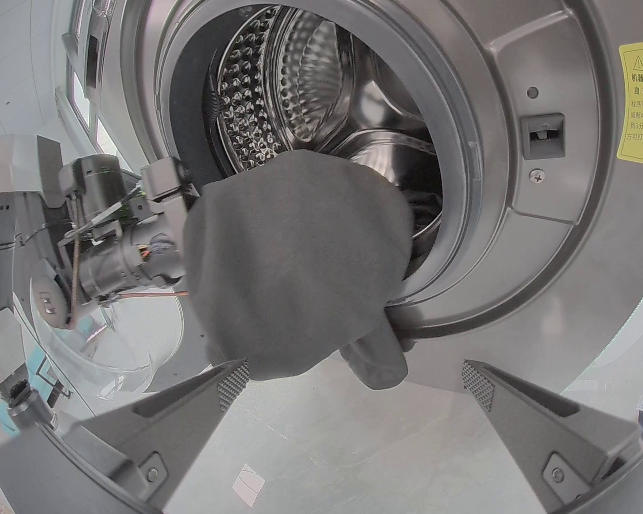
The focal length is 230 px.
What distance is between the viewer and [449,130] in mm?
92

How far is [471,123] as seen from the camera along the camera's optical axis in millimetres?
85

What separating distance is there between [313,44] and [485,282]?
471 millimetres

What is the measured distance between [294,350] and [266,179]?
0.370 feet

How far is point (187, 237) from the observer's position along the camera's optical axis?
138mm

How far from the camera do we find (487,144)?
0.290 feet

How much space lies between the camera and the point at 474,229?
0.125 metres

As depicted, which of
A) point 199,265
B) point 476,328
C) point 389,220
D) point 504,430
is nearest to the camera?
point 504,430

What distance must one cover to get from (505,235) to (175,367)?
1.796 ft

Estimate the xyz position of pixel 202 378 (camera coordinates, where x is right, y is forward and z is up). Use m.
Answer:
(-0.047, 0.079, -0.047)

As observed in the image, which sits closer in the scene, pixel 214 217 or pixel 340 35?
pixel 214 217

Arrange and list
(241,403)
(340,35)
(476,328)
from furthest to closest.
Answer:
(241,403) > (340,35) > (476,328)

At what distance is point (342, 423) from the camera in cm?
44.5

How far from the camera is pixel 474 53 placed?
6.4cm

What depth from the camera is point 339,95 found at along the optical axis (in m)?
0.361

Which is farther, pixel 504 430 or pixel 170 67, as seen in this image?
pixel 170 67

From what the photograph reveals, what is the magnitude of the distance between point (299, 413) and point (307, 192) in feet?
1.845

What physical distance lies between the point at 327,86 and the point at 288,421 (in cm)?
74.4

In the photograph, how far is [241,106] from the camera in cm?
40.1

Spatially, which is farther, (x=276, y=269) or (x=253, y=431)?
(x=253, y=431)

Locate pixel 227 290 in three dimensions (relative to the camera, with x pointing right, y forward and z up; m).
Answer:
(-0.053, 0.127, -0.019)

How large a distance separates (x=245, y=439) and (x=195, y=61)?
2.484 ft

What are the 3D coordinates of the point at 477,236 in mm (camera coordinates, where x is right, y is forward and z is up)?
(101, 129, 13)
